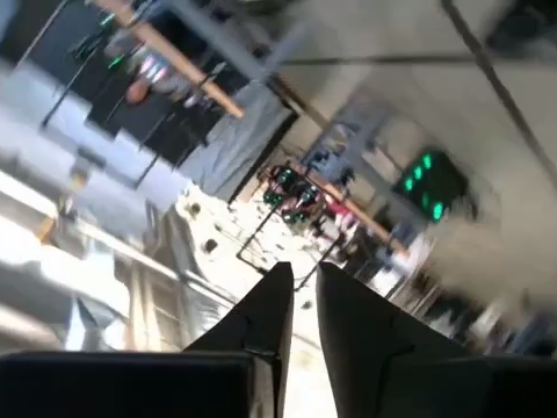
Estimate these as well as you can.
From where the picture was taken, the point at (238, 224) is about 4.66 meters away.
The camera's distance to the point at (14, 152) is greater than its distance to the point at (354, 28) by 1.16 meters.
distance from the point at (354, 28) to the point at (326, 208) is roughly 1.68 meters
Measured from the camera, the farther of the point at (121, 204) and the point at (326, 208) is the point at (121, 204).
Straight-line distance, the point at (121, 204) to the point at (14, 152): 1.12 meters.
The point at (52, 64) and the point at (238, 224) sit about 2.53 meters from each other.
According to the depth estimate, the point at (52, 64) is 3.22 meters from the camera.
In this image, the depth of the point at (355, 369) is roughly 0.07 meters.
